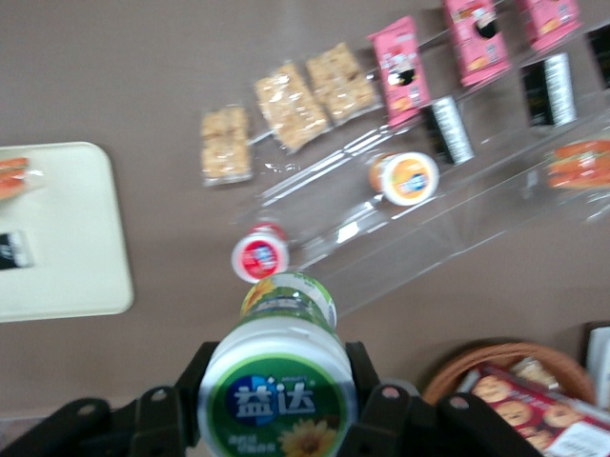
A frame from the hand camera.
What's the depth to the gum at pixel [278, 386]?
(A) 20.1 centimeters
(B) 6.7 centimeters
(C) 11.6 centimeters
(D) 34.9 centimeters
(C) 11.6 centimeters
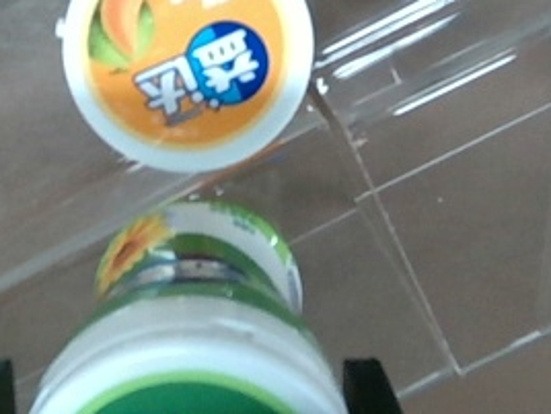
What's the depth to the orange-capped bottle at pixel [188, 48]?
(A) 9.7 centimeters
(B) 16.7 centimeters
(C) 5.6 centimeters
(B) 16.7 centimeters
